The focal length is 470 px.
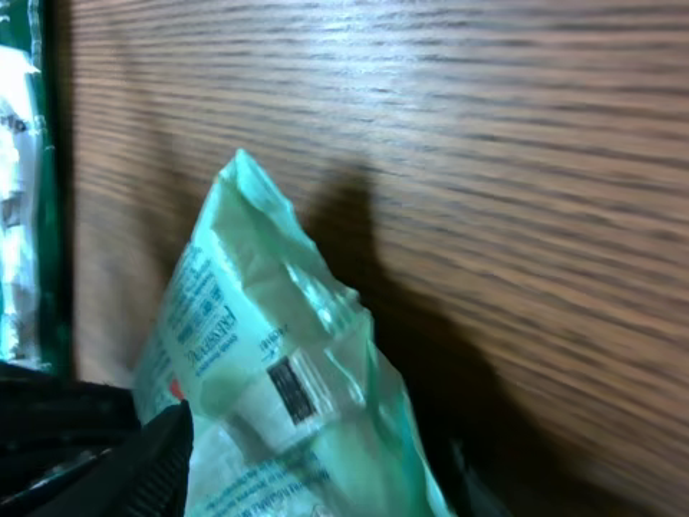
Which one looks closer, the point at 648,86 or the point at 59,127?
the point at 648,86

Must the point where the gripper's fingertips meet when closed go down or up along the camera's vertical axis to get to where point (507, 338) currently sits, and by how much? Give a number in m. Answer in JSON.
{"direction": "up", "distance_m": 0.021}

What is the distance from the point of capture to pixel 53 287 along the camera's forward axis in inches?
7.47

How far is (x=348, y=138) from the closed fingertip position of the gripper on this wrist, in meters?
0.06

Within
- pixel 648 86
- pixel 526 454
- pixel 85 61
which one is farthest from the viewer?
pixel 85 61

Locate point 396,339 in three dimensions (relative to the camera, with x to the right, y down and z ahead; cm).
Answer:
(1.1, 1.7, 9.8)

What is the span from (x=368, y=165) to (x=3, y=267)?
204mm

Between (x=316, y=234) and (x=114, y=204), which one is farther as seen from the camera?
(x=114, y=204)

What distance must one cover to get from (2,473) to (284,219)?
0.11 m

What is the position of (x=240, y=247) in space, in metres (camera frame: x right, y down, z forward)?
(-0.019, -0.002, 0.085)

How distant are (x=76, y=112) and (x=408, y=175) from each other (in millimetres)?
135

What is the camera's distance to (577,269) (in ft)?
0.25

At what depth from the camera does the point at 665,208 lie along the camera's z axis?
0.07 m

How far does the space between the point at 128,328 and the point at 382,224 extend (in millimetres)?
121

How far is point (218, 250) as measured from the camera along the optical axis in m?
0.09

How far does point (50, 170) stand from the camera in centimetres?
16.7

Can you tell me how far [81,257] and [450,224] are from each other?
0.523ft

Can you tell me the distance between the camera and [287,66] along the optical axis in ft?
0.33

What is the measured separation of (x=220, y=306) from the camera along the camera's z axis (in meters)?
0.09

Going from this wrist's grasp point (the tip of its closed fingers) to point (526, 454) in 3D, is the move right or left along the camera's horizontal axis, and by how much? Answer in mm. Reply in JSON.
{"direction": "right", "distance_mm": 41}

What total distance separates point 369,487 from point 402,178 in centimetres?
5.5

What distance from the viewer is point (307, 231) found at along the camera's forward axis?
10.7 cm

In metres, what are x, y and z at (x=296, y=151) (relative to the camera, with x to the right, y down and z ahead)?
(-0.011, -0.024, 0.104)

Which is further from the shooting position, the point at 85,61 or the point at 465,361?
the point at 85,61

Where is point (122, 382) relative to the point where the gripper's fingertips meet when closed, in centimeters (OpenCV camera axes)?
(-8.2, 1.6, 8.8)

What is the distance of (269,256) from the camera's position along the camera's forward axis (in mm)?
85

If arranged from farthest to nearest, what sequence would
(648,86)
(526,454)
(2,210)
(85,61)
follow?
1. (2,210)
2. (85,61)
3. (526,454)
4. (648,86)
